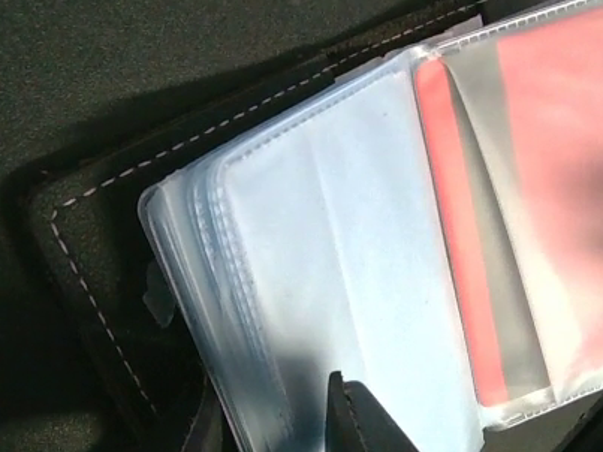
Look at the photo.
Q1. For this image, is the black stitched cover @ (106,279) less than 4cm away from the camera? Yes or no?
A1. no

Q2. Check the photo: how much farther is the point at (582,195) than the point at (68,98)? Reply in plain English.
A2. The gap is 5.1cm.

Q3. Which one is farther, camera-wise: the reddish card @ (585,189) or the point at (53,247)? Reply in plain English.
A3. The reddish card @ (585,189) is further.

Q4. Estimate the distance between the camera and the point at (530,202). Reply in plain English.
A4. I'd say 12.6cm.

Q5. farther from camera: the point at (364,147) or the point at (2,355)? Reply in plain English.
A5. The point at (364,147) is further away.

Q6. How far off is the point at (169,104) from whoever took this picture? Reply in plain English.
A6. 8.8cm, roughly.

